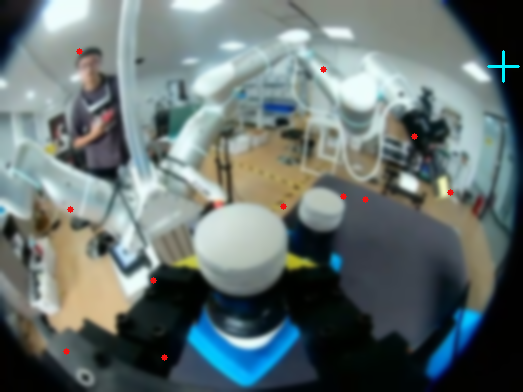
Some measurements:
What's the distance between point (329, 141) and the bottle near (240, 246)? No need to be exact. Between point (329, 141) and the bottle near (240, 246), the distance is 3.6 meters.
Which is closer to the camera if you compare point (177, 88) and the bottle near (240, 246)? Checking point (177, 88) against the bottle near (240, 246), the one with less depth is the bottle near (240, 246).
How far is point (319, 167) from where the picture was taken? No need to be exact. Seen from the camera, point (319, 167) lies at a depth of 2.5 meters.
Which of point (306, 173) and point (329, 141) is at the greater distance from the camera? Out of point (306, 173) and point (329, 141), the one further from the camera is point (329, 141).
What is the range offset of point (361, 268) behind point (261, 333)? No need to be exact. From the viewpoint, point (361, 268) is farther than point (261, 333) by approximately 0.2 meters.
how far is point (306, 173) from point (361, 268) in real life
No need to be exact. Point (361, 268) and point (306, 173) are 2.1 meters apart.
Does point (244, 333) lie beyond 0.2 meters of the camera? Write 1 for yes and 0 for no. 0
